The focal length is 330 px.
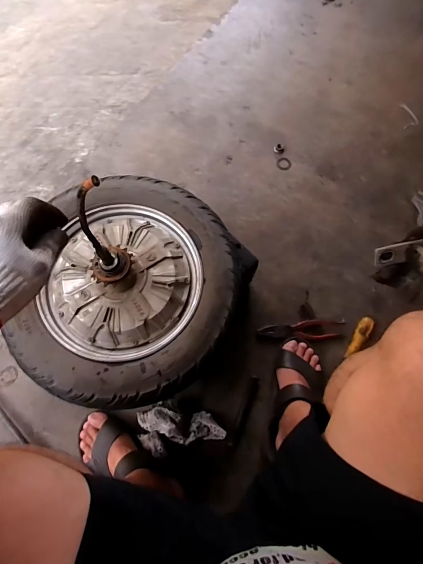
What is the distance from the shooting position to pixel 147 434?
2.145ft

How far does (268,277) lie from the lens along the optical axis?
794mm

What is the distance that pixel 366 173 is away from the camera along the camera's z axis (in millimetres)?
905

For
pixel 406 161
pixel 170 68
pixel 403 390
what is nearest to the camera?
pixel 403 390

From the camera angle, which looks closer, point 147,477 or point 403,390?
point 403,390

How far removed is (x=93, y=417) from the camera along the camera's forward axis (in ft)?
2.173

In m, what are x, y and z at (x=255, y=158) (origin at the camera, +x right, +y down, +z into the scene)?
(0.122, -0.340, 0.898)

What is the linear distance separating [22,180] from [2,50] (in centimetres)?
62.2

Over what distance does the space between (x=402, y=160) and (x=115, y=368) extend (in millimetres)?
929

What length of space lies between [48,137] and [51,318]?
2.179ft

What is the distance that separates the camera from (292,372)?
682 millimetres

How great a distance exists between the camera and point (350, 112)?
3.163 ft

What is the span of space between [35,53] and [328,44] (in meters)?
0.986

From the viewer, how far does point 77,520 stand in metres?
0.327

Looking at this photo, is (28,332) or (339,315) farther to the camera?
(339,315)

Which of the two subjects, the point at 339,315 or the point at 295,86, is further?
the point at 295,86

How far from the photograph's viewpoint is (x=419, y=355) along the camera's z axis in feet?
0.832

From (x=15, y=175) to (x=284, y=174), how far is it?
0.754 meters

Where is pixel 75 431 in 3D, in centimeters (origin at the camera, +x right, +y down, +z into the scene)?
(-28.4, 31.1, 68.0)

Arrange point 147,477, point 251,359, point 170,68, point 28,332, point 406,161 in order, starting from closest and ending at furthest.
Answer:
1. point 28,332
2. point 147,477
3. point 251,359
4. point 406,161
5. point 170,68

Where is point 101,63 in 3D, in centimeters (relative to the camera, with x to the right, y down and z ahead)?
(-35.7, -70.8, 105.8)

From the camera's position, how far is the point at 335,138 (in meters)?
0.921

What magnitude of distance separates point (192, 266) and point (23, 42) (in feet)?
3.894
